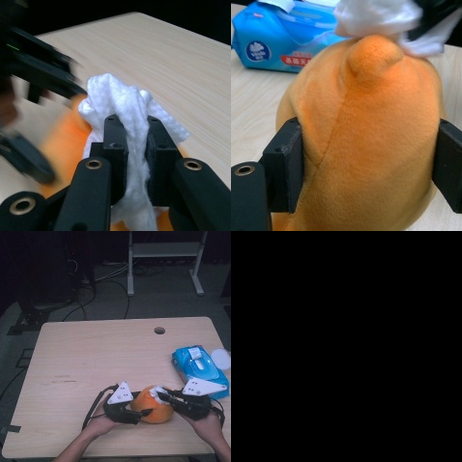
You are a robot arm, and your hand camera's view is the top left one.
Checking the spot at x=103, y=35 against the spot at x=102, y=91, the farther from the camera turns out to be the spot at x=103, y=35.
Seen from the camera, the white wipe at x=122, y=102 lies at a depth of 97 mm.
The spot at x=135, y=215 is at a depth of 78 mm.
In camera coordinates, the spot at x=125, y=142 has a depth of 77 mm.
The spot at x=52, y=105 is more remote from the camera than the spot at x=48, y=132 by 43 mm.
